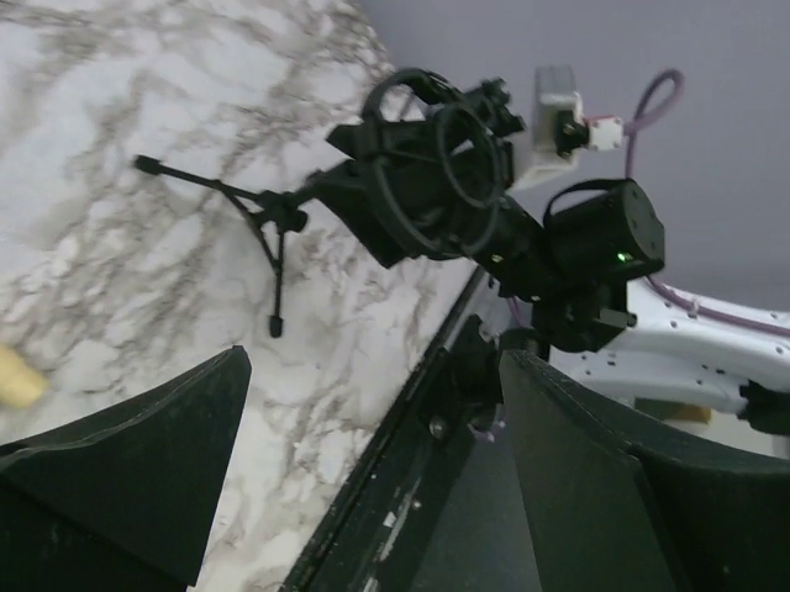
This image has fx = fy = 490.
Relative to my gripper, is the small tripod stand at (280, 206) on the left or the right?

Left.

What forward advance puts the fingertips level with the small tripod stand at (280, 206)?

0.257 m.

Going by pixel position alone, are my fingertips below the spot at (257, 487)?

No.

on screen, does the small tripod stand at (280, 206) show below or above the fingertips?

Above.

